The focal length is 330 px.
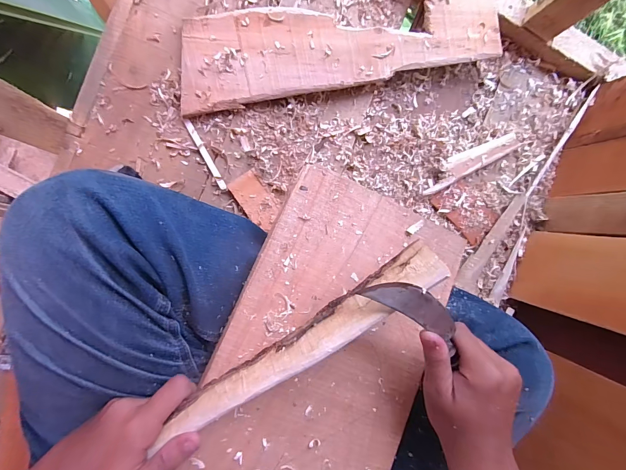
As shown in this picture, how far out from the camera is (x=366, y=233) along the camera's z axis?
327 mm

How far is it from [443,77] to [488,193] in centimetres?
20.0

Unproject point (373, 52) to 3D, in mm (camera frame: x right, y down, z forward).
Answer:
(85, -257, 461)

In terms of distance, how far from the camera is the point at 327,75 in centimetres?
45.7

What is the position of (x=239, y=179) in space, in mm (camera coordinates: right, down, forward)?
(-104, -79, 465)

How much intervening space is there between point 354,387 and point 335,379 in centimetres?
2.1

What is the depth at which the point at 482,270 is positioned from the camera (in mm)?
531

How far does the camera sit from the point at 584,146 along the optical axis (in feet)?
1.691

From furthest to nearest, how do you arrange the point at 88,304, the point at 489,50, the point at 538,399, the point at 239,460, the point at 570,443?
1. the point at 489,50
2. the point at 570,443
3. the point at 538,399
4. the point at 239,460
5. the point at 88,304

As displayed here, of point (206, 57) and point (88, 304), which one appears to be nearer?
point (88, 304)

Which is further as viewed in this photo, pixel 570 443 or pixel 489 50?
pixel 489 50

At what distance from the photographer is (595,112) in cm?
51.1

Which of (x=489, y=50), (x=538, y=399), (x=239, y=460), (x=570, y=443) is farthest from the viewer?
(x=489, y=50)

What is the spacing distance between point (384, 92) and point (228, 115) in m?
0.239

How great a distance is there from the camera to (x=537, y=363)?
34.2cm

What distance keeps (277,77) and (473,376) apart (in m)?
0.421

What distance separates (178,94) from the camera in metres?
0.450

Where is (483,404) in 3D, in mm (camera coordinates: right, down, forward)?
(128, 127, 245)

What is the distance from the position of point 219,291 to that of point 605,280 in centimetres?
48.6

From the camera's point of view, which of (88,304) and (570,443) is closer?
(88,304)

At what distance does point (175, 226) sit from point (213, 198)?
0.200 m

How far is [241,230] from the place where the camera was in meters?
0.331

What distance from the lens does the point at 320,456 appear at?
30.1cm
